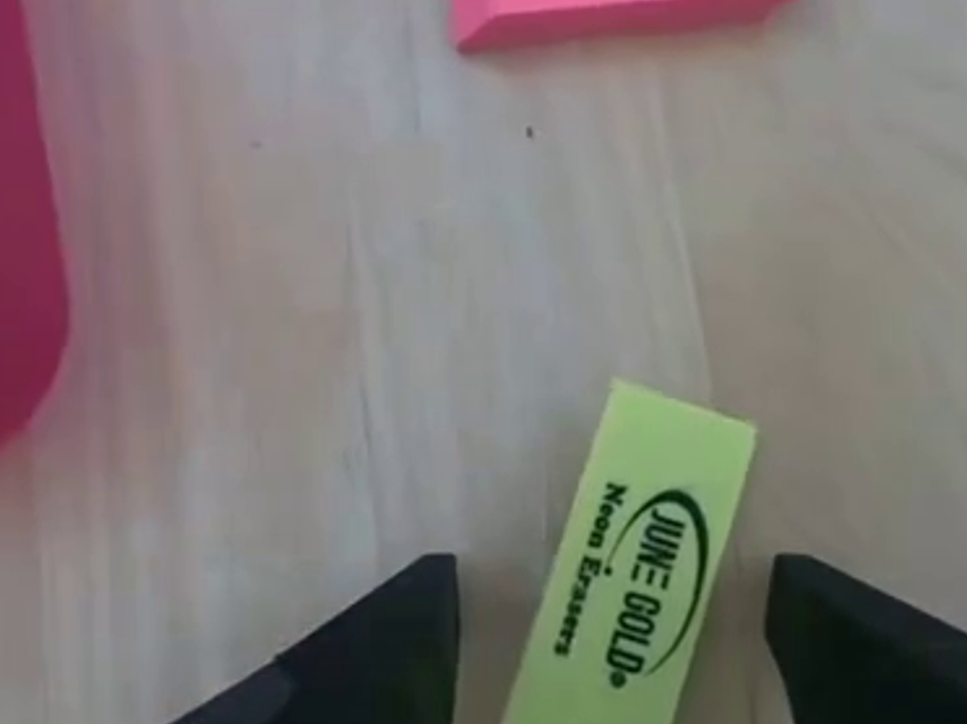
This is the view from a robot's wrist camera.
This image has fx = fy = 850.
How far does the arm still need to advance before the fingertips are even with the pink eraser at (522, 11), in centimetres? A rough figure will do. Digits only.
2
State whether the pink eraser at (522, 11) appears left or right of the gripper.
left
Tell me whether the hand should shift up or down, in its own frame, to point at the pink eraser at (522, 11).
up
